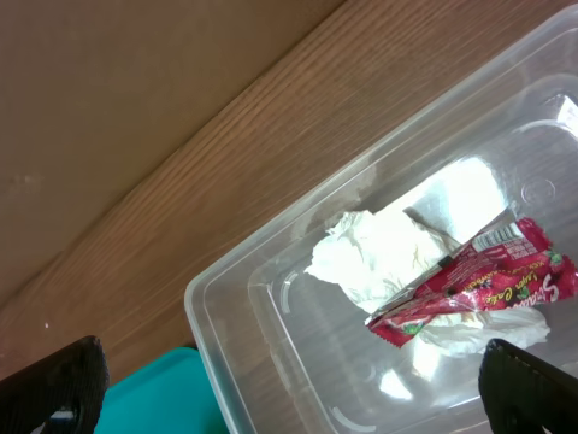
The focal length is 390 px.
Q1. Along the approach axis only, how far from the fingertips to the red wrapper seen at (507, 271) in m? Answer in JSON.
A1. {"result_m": 0.140}

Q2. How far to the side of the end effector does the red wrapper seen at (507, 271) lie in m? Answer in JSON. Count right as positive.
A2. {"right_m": 0.137}

